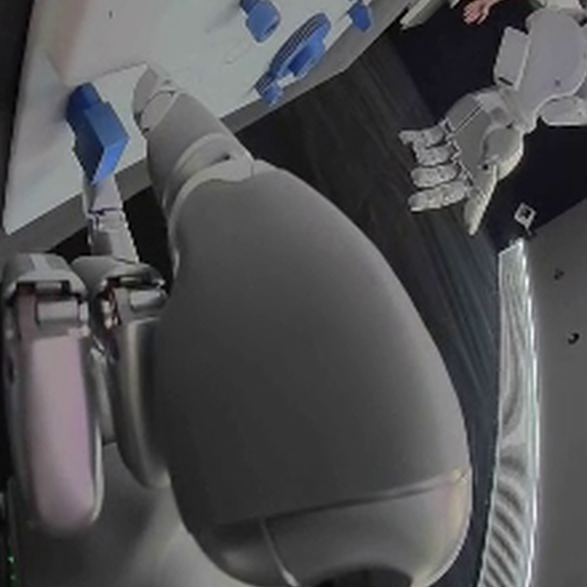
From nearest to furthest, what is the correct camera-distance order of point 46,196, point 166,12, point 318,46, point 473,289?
point 166,12, point 46,196, point 318,46, point 473,289

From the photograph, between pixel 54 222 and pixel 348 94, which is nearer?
pixel 54 222

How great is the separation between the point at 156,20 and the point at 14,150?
72mm

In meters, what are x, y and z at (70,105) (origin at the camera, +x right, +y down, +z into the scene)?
(-0.080, -0.055, 0.104)

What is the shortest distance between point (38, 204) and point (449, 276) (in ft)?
6.555

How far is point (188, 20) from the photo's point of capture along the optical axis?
10.0 cm

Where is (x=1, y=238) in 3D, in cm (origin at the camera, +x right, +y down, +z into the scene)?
(-15.9, -2.0, 15.0)

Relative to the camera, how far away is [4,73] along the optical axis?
7.4 cm

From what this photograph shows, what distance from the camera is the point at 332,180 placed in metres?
1.188

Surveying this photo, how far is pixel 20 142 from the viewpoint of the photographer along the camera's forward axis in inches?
3.91

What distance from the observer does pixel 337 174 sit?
4.026 feet

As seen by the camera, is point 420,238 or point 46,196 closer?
point 46,196

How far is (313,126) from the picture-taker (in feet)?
3.913

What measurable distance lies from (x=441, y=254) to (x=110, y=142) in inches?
77.75

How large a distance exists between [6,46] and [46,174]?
77 mm

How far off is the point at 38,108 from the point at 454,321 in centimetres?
193.0

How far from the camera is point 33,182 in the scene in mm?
130

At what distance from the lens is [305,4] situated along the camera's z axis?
0.684 ft

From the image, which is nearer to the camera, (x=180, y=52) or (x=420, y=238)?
(x=180, y=52)

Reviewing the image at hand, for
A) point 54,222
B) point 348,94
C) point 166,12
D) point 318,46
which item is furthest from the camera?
point 348,94

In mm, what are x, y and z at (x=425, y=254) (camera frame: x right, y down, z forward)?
(635, -131, 1691)

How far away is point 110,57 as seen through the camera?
8.3 cm
